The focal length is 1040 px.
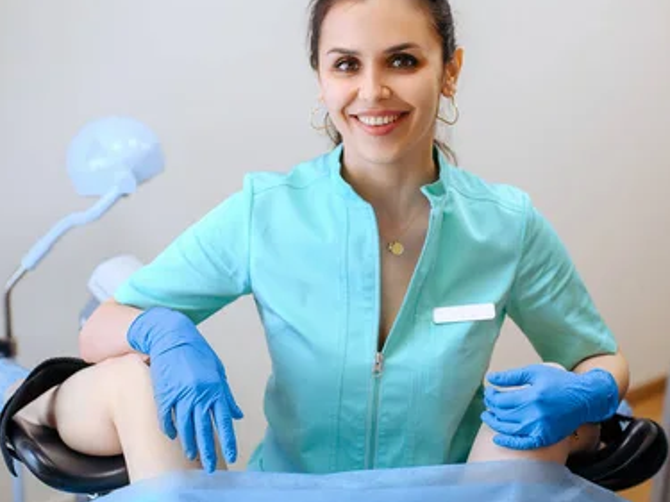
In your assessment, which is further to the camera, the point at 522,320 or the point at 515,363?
the point at 515,363

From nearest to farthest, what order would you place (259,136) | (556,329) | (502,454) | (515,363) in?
(502,454) → (556,329) → (259,136) → (515,363)

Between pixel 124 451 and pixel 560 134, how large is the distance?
6.31 feet

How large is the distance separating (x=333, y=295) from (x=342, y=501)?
30 cm

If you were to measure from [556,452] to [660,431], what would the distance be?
173 millimetres

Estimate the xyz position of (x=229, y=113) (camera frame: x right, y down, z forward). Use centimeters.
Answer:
(-21, -27, 205)

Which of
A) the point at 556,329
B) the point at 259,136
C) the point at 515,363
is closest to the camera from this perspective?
the point at 556,329

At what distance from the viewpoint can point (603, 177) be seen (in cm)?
296

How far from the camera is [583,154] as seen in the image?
9.42 feet

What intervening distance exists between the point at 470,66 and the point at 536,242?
4.00 feet

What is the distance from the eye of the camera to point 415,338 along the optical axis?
1282mm

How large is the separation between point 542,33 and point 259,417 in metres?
1.19

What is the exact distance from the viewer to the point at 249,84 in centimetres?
206

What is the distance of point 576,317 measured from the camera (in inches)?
53.4

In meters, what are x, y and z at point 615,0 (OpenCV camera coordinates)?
(0.76, -0.67, 2.79)

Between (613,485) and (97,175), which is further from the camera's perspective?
(97,175)

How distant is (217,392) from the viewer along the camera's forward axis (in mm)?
1083

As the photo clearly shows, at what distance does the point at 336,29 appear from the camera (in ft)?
4.04

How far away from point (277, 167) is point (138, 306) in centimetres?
90

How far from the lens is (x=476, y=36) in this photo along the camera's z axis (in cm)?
248

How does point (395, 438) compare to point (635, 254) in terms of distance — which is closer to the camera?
point (395, 438)

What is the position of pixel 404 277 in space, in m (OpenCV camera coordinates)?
(0.09, 0.03, 1.30)

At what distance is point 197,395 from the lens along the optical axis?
1066mm
